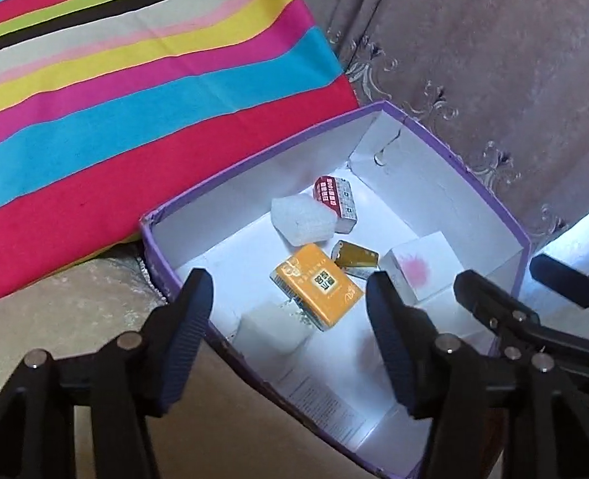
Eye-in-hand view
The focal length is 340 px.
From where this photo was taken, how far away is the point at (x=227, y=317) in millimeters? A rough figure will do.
296 mm.
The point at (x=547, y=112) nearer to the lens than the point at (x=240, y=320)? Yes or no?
No.
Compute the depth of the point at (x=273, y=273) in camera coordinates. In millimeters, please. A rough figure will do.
318 mm.
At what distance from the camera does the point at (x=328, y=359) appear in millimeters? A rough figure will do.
304 mm.
